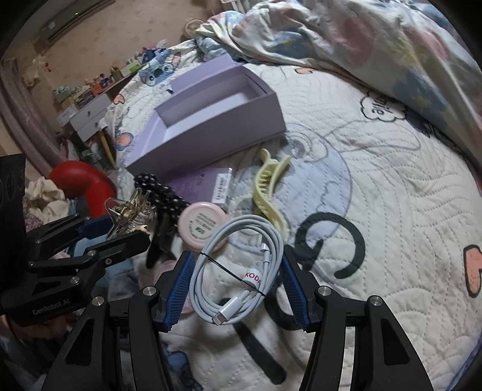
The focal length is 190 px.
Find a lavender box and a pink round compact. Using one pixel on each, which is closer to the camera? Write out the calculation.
Lavender box: pixel (231, 96), depth ≈ 34.4 cm
Pink round compact: pixel (201, 219), depth ≈ 17.4 cm
Comparison: 17.4 < 34.4
Closer to the camera: pink round compact
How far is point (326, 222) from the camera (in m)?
0.159
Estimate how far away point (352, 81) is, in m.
0.264
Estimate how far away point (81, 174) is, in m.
0.656
